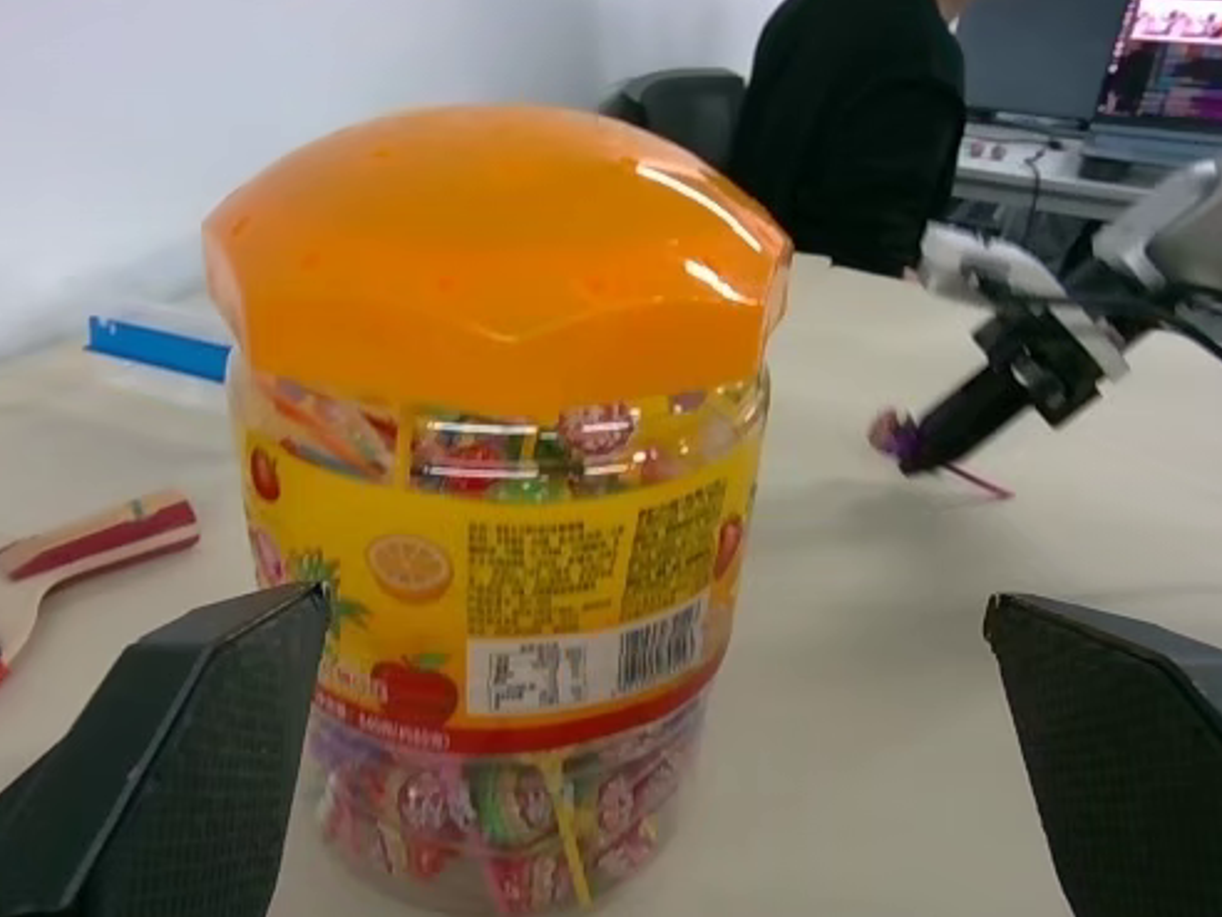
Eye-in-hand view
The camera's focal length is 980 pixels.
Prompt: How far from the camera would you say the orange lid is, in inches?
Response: about 7.1in

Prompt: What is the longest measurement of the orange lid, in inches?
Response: about 4.7in

